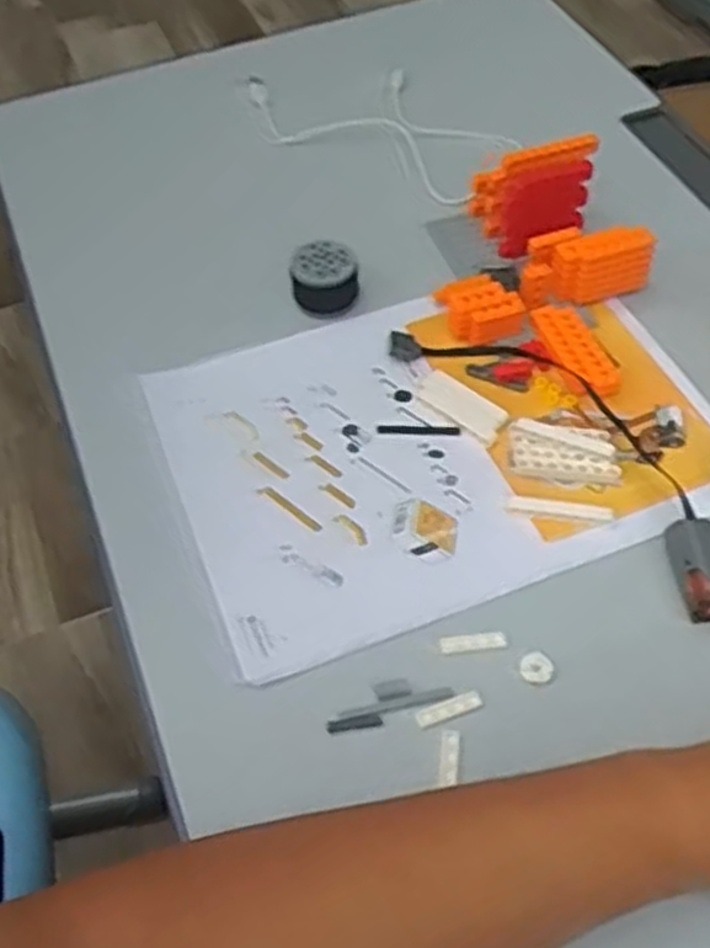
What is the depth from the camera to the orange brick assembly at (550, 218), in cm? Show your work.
Edge pixels: (516, 150), (604, 299)
True size across the view ≈ 10.9 cm
Size in the image = √((604 − 516)² + (299 − 150)²) = 173 px
Focal length ≈ 950 px
Distance from the camera = focal length × true size ÷ size in the image = 950 × 10.9 ÷ 173 = 59.9 cm
